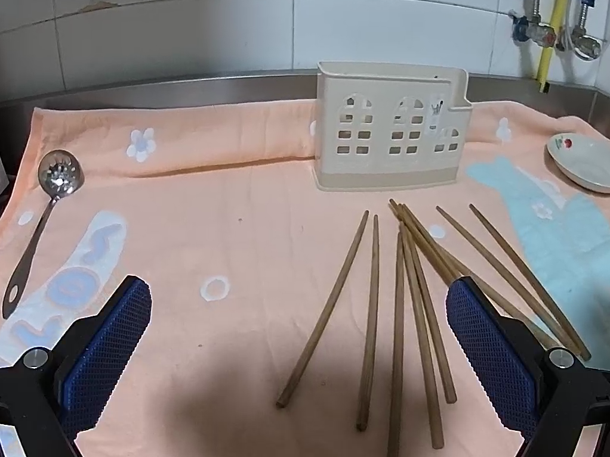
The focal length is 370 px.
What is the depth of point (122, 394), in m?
0.20
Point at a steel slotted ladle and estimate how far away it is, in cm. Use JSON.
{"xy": [61, 171], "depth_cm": 40.6}
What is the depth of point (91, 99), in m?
0.43
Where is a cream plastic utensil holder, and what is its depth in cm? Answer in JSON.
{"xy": [389, 123], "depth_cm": 39.7}
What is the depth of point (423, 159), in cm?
42.8
